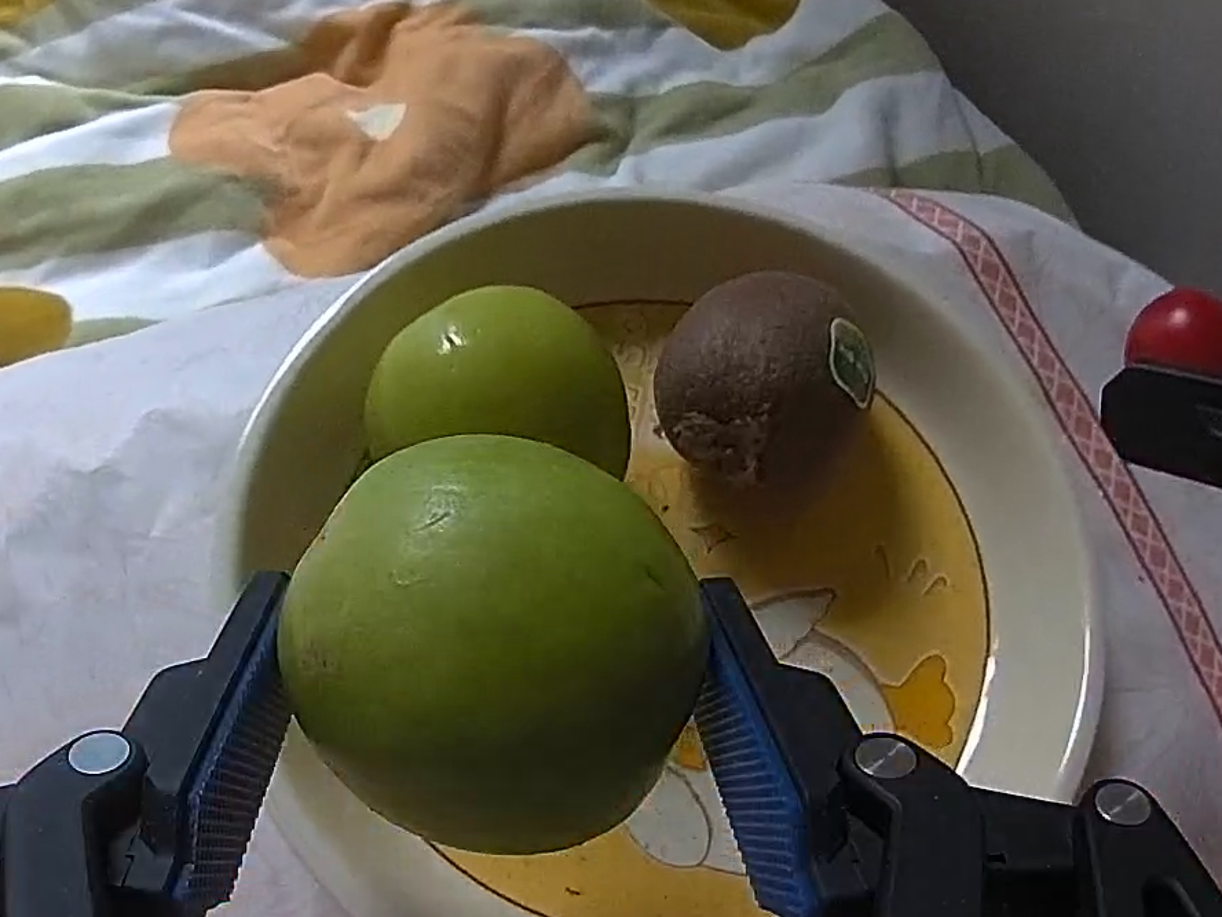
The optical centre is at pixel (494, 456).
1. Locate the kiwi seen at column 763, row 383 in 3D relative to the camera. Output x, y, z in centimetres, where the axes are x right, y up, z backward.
(5.6, -0.1, -17.2)
